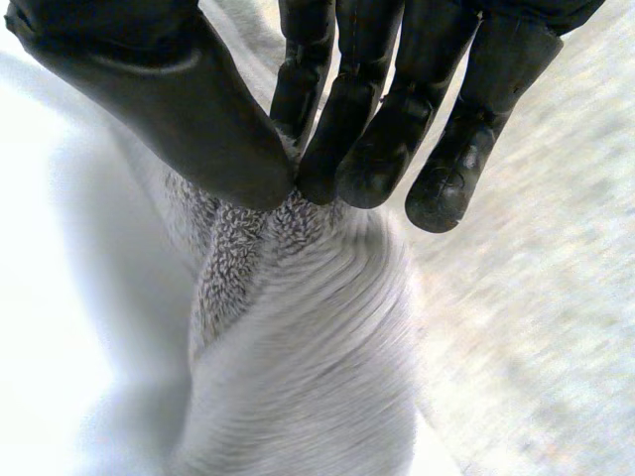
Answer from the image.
The distance from the camera to point (599, 101) comes out to fifty-three centimetres.
The distance from the camera to point (544, 130) comes out to fifty-five centimetres.
The distance from the camera to point (616, 315) comes out to forty-nine centimetres.
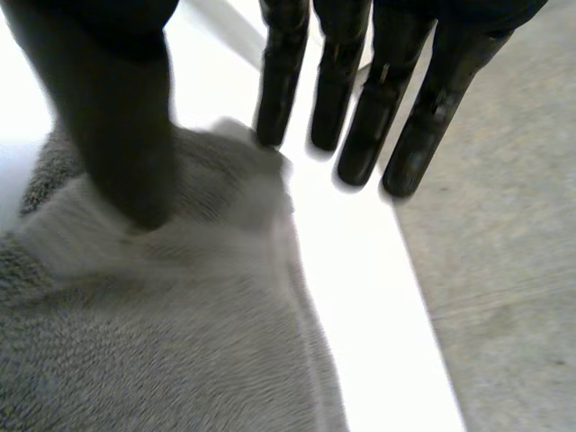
The distance from the camera to point (500, 218) comes out to fifty-eight centimetres.
The distance from the camera to point (406, 297) comes out to fifty-six centimetres.
The distance from the camera to point (391, 297) comes out to fifty-two centimetres.
